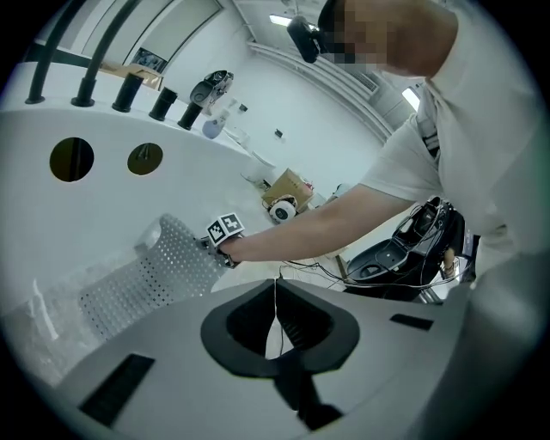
Find the distance between point (x=393, y=222) and the camera. [m]

2.37 m

Who is nearer to the camera, point (x=181, y=164) or point (x=278, y=114)?

point (x=181, y=164)

Point (x=328, y=177) vs point (x=251, y=228): is the first one nearer the camera?

no

Based on this photo, what's the distance between point (x=393, y=222) and point (x=369, y=144)? [m]

1.79 m

I want to know how far point (x=369, y=144) is from the camera. [m]

2.15 m

What is the distance between the camera and point (x=328, y=107)? [m]

2.12 m

